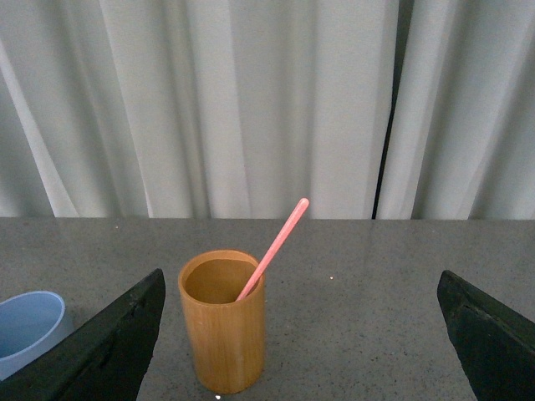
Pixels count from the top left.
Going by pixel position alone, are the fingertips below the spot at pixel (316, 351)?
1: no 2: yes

1

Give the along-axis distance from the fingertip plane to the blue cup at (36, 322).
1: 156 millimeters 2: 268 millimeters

1

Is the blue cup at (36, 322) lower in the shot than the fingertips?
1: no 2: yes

2

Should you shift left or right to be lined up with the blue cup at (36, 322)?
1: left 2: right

1

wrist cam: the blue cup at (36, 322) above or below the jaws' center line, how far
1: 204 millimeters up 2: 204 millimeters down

2

